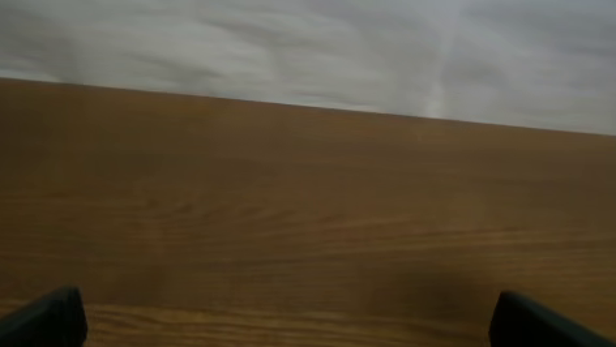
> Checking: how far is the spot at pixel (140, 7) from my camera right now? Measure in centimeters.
54.3 centimeters.
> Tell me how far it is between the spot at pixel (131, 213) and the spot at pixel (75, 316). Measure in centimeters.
30.5 centimeters.
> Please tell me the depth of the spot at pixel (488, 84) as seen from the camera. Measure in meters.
0.643 meters.
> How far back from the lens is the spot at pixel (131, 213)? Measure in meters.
0.378 meters.
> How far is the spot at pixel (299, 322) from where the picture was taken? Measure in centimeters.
30.7 centimeters.
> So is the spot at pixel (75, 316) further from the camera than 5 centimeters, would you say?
Yes.
